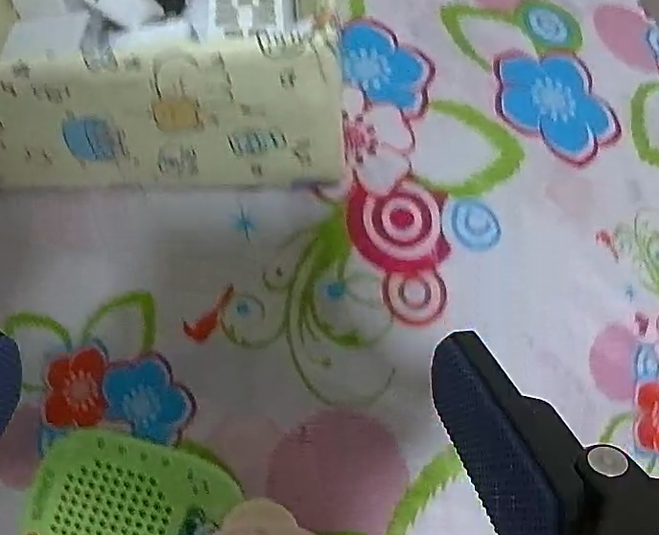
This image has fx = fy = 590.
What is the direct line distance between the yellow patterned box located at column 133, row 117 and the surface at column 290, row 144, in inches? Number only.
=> 2.6
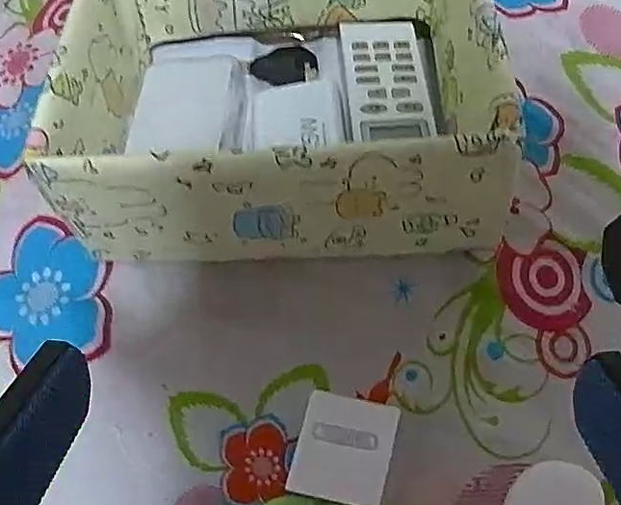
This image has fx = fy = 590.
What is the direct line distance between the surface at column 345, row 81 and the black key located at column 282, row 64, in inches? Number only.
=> 1.9
